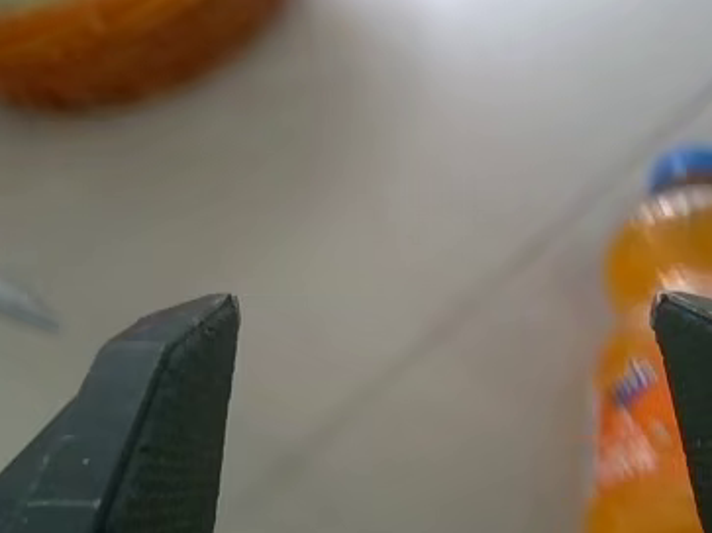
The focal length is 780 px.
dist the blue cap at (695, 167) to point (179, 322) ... 7.6 inches
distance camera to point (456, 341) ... 10.3 inches
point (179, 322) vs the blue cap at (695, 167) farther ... The blue cap at (695, 167)
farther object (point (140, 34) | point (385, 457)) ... Point (140, 34)
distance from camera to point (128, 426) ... 2.6 inches
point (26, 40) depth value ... 12.3 inches
